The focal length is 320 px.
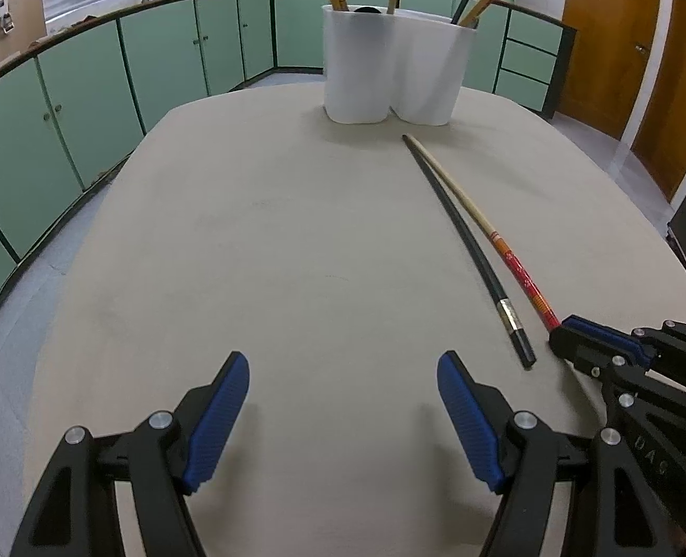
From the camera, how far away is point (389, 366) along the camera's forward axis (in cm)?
14.3

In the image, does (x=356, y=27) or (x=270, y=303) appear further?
(x=356, y=27)

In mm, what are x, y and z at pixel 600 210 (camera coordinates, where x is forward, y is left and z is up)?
(234, -250, 66)

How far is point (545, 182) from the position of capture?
0.252m

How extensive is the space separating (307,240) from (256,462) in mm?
128

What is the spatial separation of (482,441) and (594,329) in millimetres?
108

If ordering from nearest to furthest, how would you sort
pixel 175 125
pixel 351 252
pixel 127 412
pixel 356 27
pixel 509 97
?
pixel 127 412 < pixel 351 252 < pixel 356 27 < pixel 175 125 < pixel 509 97

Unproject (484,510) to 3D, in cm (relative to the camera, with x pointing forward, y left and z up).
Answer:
(9.8, -5.9, -9.7)

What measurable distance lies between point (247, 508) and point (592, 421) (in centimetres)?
16.9

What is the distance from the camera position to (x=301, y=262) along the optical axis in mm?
182

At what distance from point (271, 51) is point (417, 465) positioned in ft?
8.780

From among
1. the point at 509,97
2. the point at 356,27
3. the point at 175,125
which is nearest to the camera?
the point at 356,27

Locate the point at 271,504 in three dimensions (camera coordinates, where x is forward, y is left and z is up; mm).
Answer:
(102, 28, -89)

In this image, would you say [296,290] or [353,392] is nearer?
[353,392]

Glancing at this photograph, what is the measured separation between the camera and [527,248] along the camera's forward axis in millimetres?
195

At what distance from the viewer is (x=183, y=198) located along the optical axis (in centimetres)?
22.2

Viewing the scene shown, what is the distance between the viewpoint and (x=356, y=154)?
0.260 m

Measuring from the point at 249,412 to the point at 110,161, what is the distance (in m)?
1.547

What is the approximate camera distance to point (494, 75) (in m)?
1.671

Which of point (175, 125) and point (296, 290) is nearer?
point (296, 290)

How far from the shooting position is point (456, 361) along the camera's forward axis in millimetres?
104

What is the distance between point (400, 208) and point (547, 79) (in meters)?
2.257

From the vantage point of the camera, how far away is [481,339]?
0.498ft
